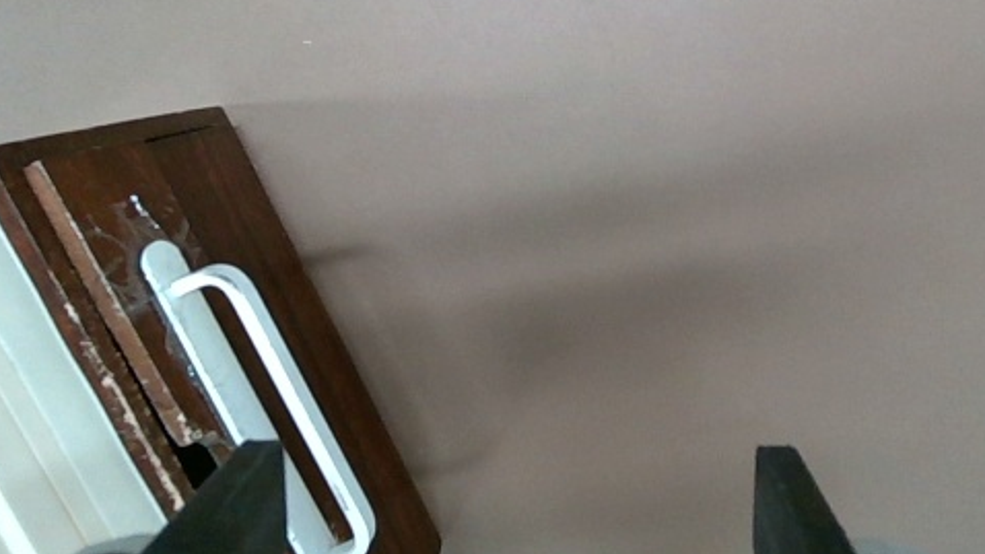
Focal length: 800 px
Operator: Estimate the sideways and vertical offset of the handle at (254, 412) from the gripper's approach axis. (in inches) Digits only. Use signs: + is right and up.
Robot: -5.7, -4.3
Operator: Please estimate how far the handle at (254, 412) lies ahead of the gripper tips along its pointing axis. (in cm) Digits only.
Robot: 21.6
